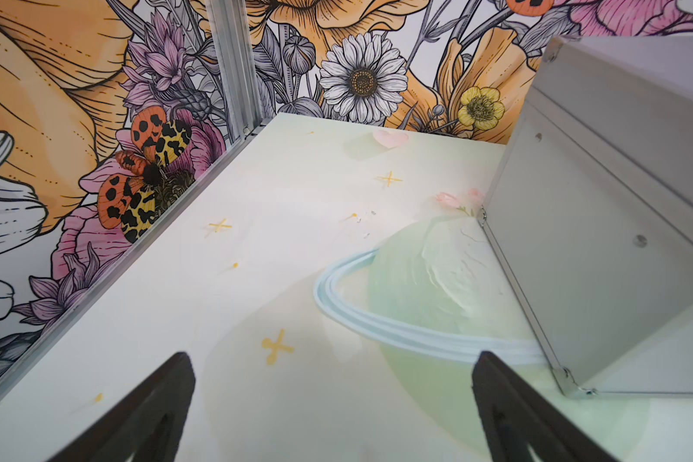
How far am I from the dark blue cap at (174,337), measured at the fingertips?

I can't find the dark blue cap in this picture.

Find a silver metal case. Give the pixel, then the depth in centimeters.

(628,222), 15.2 centimetres

